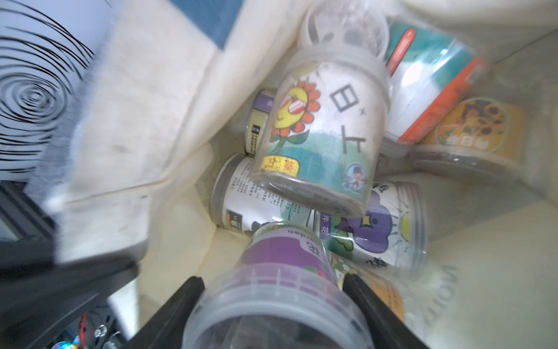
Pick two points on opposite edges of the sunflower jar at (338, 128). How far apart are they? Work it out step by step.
Real span ≈ 7.2 cm
Edges: (272, 109), (381, 141)
Span in pixels = √((381 − 272)² + (141 − 109)²) = 114 px
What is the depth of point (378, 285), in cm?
14.4
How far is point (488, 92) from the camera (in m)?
0.159
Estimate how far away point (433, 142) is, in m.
0.172
